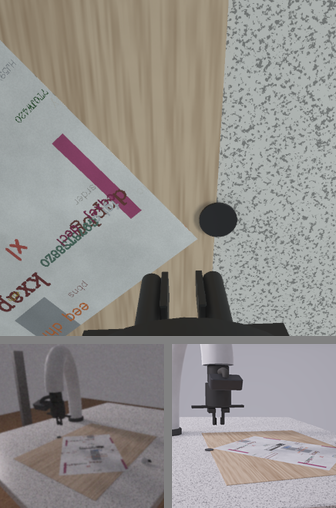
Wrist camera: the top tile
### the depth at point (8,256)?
~0.188 m

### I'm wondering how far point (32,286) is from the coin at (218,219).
~0.131 m

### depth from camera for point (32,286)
~0.196 m

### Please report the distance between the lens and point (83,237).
~0.182 m

